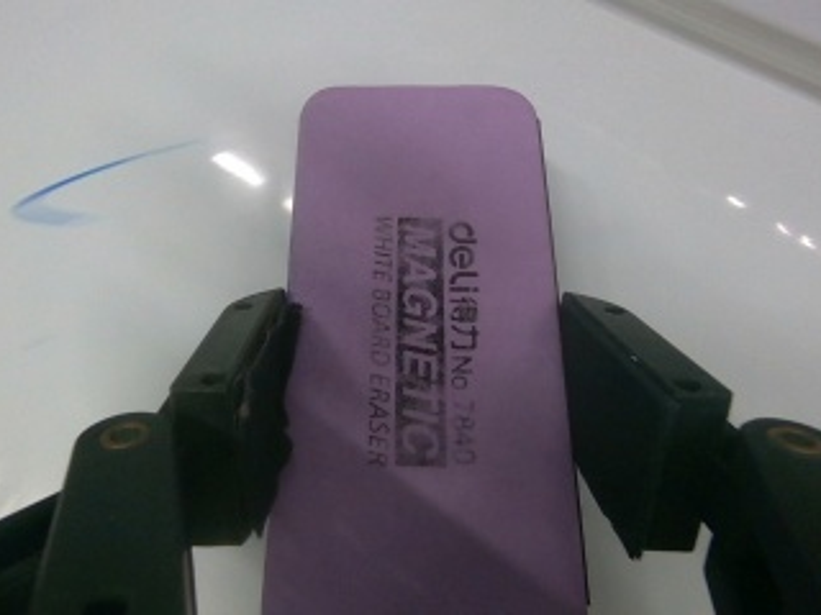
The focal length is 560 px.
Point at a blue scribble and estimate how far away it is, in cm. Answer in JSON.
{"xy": [32, 211], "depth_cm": 14.1}
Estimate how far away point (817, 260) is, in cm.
13.5
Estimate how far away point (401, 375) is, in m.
0.088
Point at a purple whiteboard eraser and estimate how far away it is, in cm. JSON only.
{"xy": [424, 518], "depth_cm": 8.1}
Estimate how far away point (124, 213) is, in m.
0.140
